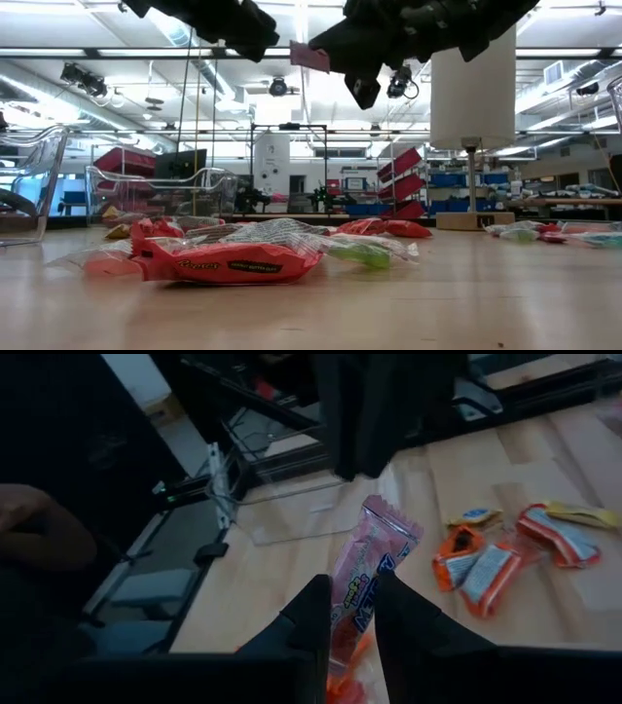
TCP centering move for the pink wrapped candy near (365, 564) (millimeters; use signs: + is left and up):
(-7, 6)
